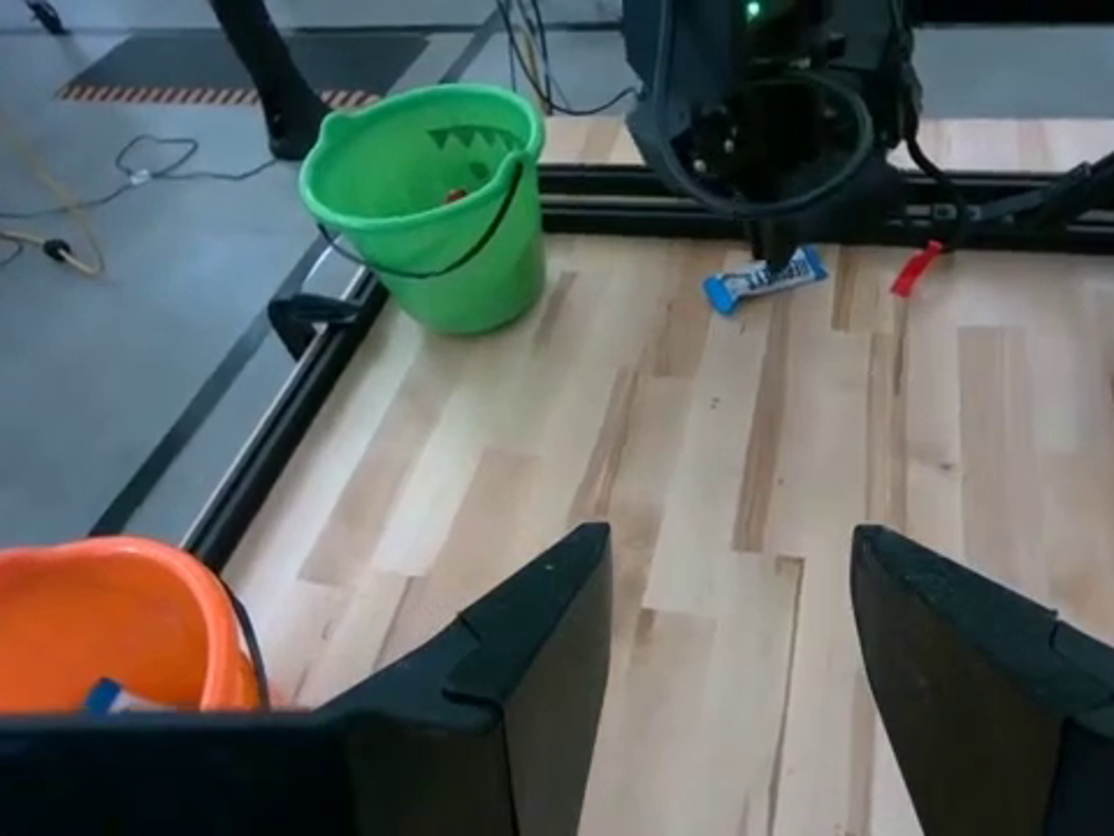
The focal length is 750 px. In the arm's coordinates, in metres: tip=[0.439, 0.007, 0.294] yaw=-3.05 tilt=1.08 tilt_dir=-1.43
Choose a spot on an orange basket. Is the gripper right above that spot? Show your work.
Orange basket: pixel (80, 614)
Going straight down, the gripper lands: below the image
Gap right in the image ≈ -0.306 m
Gap up in the image ≈ 0.107 m
Image right, in the arm's axes = (cos(yaw), sin(yaw)) = (cos(-3.05), sin(-3.05)) = (-0.996, -0.091)
Image up, in the arm's axes = (-sin(yaw), cos(yaw)) = (0.091, -0.996)
Move = gap right · image right + gap up · image up = -0.306 · (-0.996, -0.091) + 0.107 · (0.091, -0.996) = (0.315, -0.079) m
Goal = tip + move = (0.439, 0.007) + (0.315, -0.079) = (0.754, -0.072) m
Length of the move = √(0.315² + (-0.079)²) = 0.325 m
Lined up (within 0.02 m)? 0.325 ≥ 0.02, so no
